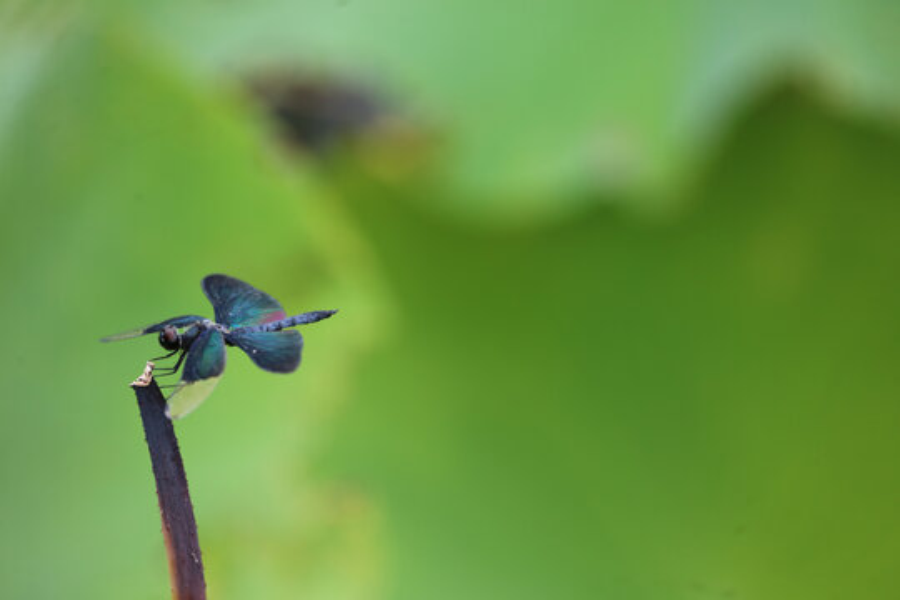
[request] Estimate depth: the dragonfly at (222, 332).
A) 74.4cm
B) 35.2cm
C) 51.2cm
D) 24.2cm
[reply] B
